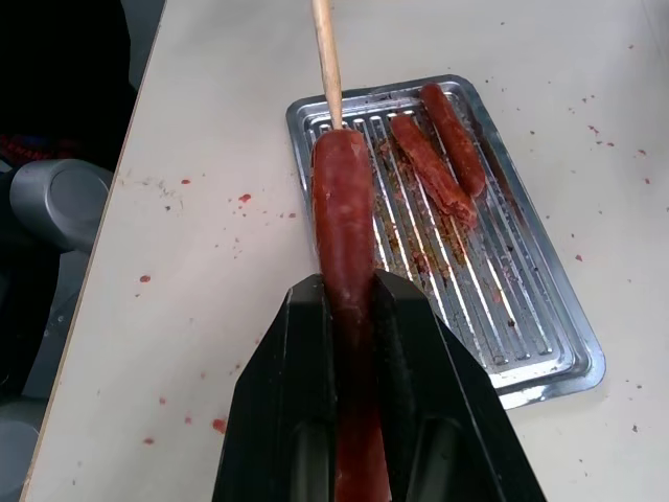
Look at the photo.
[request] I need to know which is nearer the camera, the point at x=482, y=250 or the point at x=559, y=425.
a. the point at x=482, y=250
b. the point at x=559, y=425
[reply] b.
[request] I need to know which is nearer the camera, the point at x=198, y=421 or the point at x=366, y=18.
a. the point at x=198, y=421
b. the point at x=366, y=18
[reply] a.
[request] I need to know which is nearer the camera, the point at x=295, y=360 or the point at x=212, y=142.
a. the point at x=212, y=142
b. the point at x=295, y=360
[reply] b.
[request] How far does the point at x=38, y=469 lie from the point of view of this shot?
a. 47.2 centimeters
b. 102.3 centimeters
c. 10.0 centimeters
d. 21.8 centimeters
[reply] d.
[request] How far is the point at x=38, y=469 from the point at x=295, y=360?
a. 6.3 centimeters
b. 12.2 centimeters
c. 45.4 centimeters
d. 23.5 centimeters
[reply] d.
